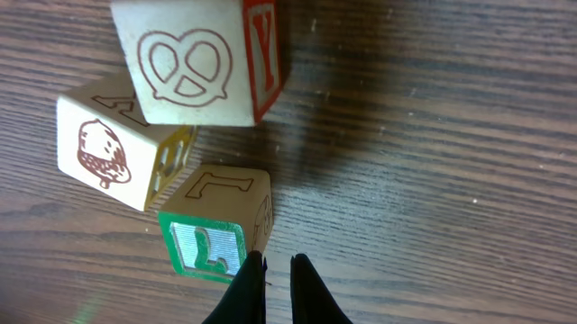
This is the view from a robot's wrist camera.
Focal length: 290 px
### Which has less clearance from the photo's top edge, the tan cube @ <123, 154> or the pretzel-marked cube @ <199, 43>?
The pretzel-marked cube

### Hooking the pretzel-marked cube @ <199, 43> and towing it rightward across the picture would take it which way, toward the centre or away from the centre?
Toward the centre

